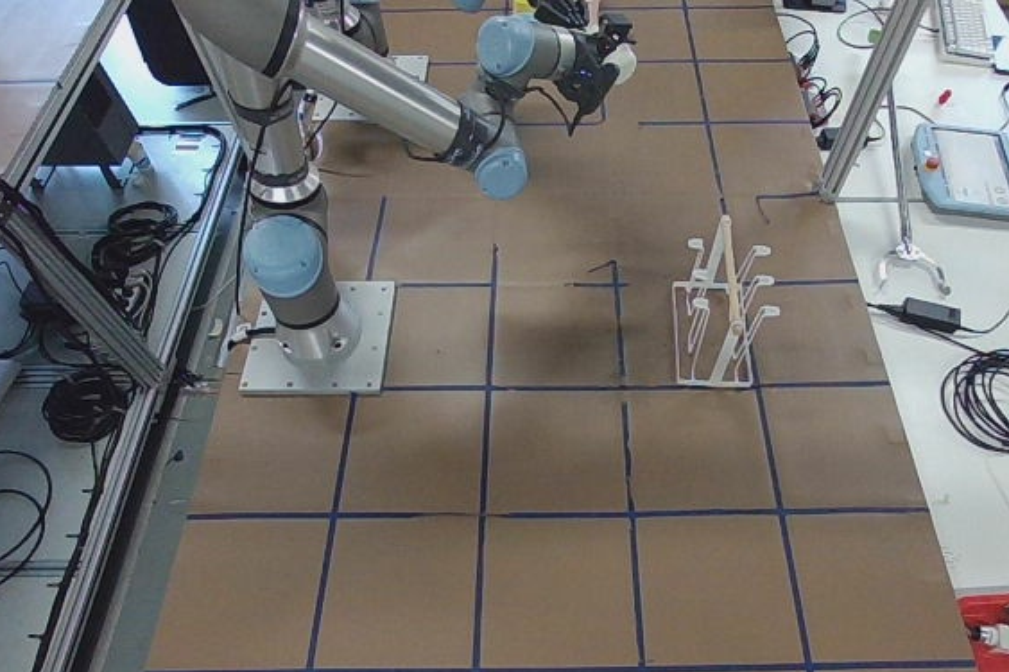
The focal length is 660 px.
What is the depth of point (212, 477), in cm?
109.7
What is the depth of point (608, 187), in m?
1.436
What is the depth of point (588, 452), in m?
1.116
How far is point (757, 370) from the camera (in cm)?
119.1
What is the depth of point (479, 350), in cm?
122.2
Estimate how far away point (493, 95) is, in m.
0.986
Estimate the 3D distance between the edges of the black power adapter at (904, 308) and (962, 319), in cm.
11.3
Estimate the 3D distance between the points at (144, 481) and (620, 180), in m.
1.629
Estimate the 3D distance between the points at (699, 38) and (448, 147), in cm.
112.9
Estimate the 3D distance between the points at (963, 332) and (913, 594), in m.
0.614
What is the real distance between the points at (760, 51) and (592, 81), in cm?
90.1
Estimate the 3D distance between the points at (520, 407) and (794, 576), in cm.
52.0
